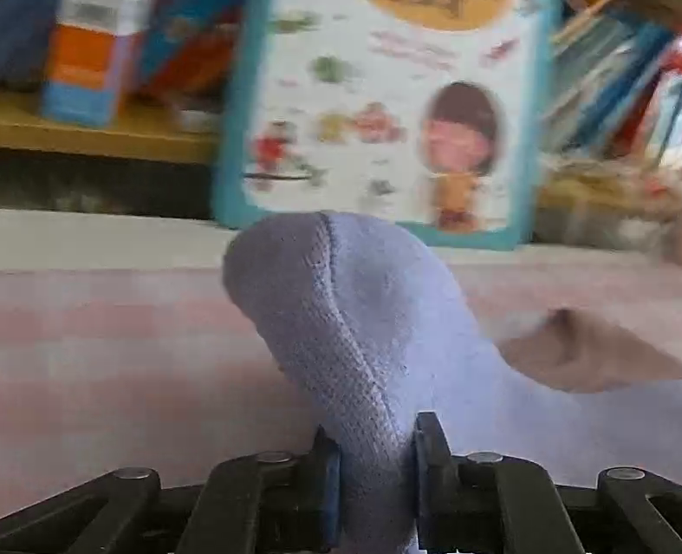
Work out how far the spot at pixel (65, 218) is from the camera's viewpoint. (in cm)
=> approx. 34 centimeters
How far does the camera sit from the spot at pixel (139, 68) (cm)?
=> approx. 40 centimeters
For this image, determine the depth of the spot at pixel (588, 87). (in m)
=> approx. 0.58 meters
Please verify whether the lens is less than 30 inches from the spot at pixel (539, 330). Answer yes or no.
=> yes
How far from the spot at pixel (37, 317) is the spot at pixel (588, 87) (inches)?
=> approx. 21 inches
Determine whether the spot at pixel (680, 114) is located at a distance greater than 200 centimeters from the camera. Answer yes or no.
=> no
